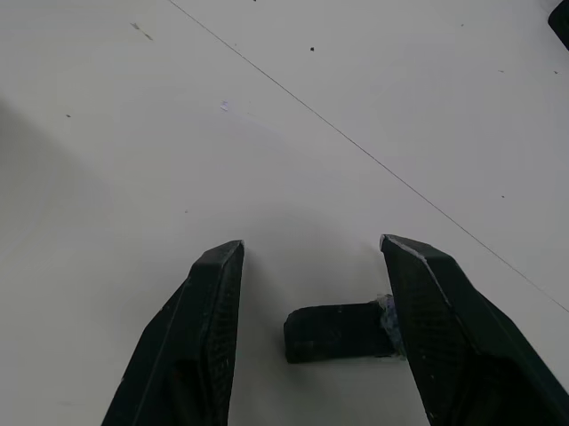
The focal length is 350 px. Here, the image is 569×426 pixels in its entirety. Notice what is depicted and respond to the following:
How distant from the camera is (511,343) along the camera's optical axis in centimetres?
6.1

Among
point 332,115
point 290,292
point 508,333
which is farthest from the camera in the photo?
point 332,115

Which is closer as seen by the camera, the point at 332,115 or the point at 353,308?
the point at 353,308

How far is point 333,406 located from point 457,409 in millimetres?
48

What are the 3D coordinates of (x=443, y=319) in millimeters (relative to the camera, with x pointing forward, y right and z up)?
(66, 31, -20)

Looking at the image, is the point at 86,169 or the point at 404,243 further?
the point at 86,169

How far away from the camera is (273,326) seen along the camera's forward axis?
0.362 ft

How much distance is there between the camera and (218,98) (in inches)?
5.73

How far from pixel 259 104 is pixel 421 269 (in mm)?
102

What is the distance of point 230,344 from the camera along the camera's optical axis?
81 millimetres

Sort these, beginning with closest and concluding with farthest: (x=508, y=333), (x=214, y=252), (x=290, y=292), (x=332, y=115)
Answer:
1. (x=508, y=333)
2. (x=214, y=252)
3. (x=290, y=292)
4. (x=332, y=115)

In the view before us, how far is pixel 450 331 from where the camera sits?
64mm

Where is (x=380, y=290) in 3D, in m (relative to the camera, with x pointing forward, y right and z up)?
(0.123, 0.035, -0.028)

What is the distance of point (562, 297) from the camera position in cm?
14.1

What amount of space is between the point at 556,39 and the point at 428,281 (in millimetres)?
270

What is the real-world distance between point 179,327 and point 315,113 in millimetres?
118

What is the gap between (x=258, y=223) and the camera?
124 millimetres

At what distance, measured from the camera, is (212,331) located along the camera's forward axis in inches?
2.57

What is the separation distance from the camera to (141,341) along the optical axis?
6.4 centimetres

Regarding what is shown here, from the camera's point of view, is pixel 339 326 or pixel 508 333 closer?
pixel 508 333

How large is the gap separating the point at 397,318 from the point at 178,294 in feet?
0.210

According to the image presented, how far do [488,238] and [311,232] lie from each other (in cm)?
7.8

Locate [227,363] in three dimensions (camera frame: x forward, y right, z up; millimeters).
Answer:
(77, -12, -33)
